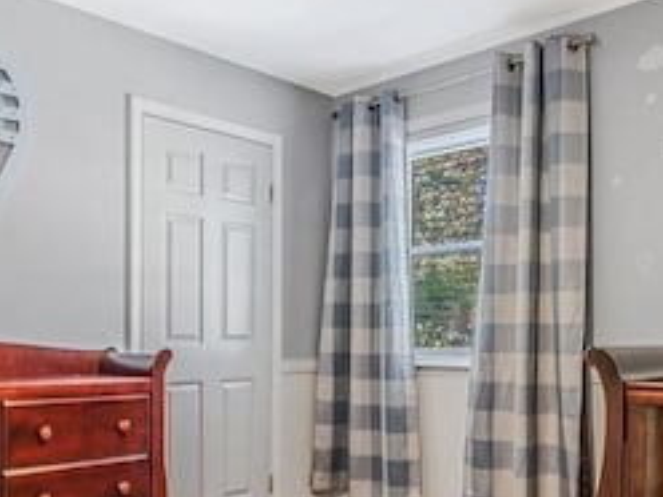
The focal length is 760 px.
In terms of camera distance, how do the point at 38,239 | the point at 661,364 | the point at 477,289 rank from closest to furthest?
1. the point at 661,364
2. the point at 38,239
3. the point at 477,289

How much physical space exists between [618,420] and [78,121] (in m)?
2.23

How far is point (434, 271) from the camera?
143 inches

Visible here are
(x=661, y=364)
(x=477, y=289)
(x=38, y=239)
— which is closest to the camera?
(x=661, y=364)

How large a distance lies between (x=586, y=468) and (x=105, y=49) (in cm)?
251

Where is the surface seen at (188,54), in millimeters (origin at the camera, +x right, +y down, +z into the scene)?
(-616, -807, 3427)

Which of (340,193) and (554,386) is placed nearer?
(554,386)

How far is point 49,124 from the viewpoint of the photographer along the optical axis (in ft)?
9.62

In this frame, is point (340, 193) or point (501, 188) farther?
point (340, 193)

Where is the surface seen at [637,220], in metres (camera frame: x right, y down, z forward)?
(1.15, -0.09, 2.88)

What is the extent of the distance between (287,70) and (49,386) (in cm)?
197

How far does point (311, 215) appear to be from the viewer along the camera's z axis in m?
3.85

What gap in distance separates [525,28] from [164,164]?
158cm

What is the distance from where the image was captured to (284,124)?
3.78 meters

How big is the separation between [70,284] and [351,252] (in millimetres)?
1330

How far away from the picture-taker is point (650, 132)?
9.47 ft

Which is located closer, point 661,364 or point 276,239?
point 661,364

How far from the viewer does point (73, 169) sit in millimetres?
2981

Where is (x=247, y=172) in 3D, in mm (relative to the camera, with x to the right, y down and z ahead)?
(-389, -329, 3586)

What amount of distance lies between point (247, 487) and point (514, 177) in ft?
5.96

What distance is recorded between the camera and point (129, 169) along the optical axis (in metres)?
3.14

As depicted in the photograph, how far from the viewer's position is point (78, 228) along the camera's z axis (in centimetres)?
297

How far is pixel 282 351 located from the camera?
3632 mm
